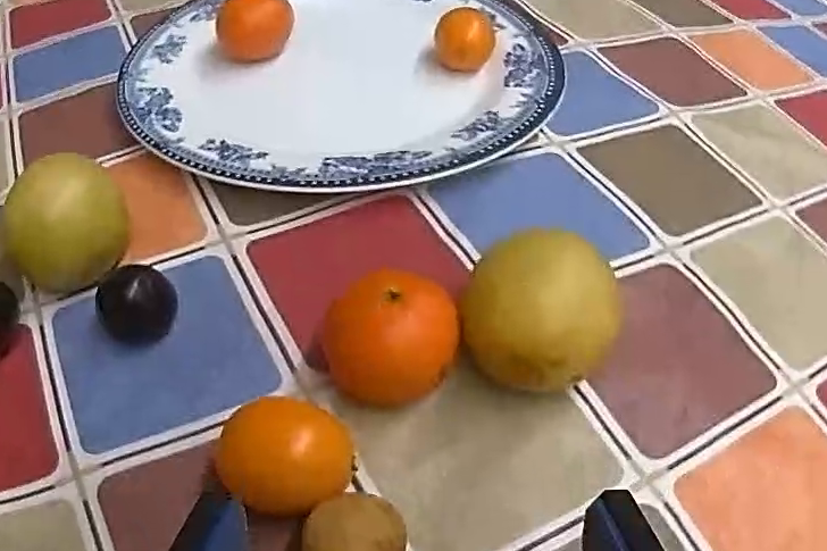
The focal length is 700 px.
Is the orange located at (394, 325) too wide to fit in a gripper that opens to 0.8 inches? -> Yes
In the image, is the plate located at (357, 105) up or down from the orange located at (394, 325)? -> up
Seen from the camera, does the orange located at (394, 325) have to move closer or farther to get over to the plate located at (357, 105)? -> farther
